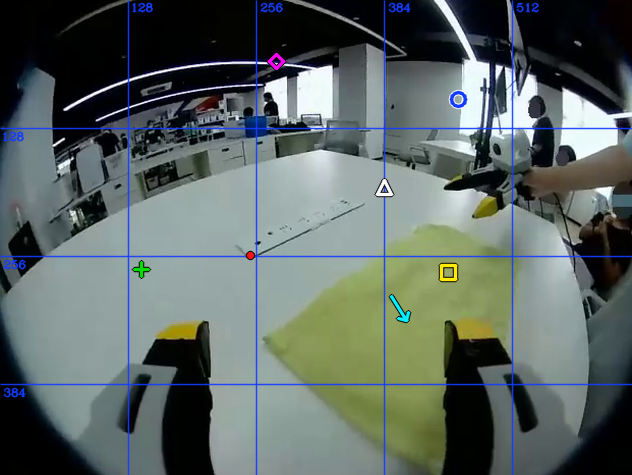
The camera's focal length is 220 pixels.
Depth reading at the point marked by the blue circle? Approximately 294.9cm
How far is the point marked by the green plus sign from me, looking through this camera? Approximately 29.3cm
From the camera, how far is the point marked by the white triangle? Approximately 58.8cm
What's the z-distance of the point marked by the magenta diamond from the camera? Approximately 389.3cm
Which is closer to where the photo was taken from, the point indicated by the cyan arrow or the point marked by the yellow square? The point indicated by the cyan arrow
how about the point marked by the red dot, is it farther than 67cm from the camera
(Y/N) N
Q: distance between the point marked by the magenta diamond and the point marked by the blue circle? Approximately 427.0cm
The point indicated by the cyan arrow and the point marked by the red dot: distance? Approximately 24.3cm
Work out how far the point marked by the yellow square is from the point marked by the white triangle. Approximately 37.4cm
